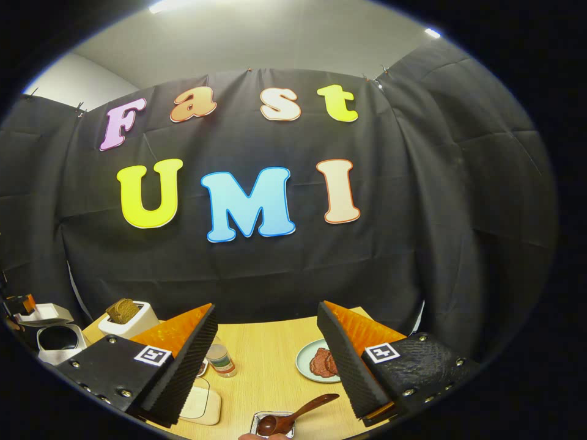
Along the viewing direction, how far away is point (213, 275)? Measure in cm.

72.5 cm

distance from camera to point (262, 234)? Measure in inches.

30.0 in

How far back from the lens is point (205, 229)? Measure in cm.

72.6 cm

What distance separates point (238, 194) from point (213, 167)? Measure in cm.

17.8 cm

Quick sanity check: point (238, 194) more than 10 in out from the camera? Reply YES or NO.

YES

